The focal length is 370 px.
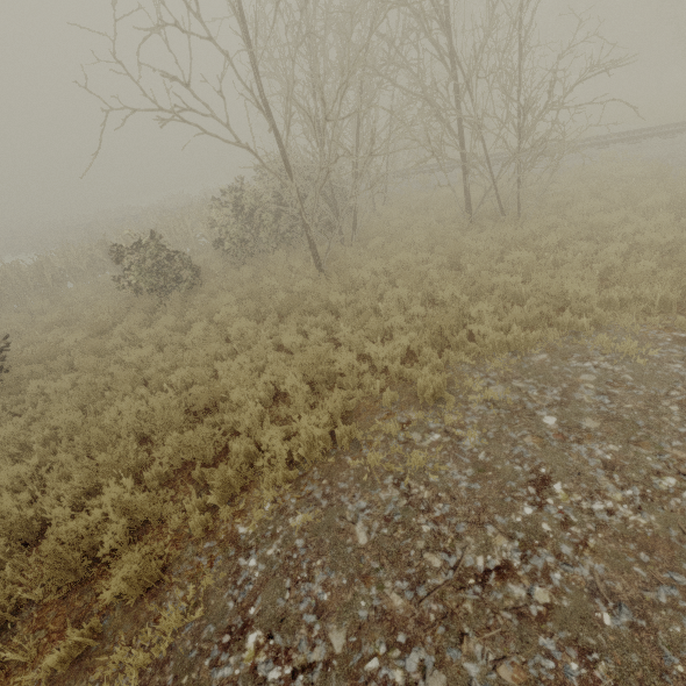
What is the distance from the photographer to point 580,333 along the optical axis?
639cm

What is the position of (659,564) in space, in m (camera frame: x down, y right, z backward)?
(1.99, 2.85, -3.41)

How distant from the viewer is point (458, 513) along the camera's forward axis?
4.21 meters

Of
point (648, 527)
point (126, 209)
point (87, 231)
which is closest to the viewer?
point (648, 527)

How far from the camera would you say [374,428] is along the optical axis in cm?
557

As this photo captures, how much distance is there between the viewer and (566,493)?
4133 mm

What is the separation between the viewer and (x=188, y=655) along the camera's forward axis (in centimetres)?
365

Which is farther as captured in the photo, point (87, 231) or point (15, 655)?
point (87, 231)

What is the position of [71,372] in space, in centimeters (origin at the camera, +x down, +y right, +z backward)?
(74, -690, -948)

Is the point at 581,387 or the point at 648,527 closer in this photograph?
the point at 648,527

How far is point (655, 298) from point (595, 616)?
18.3ft

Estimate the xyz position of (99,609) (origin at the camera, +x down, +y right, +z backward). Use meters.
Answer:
(2.92, -2.67, -4.17)

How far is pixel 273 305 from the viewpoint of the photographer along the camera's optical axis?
9.85 metres

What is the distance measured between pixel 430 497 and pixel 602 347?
154 inches

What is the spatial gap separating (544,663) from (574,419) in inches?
112

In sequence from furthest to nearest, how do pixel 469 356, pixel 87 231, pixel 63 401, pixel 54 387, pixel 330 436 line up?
pixel 87 231 → pixel 54 387 → pixel 63 401 → pixel 469 356 → pixel 330 436

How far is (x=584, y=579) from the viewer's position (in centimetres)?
344

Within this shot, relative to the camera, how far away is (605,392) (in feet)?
17.0

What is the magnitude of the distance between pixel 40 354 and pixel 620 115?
31.9 metres

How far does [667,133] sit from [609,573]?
58.7 ft

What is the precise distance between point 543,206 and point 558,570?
11.2 m

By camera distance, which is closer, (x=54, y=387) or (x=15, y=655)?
(x=15, y=655)

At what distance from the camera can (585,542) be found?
12.1 feet
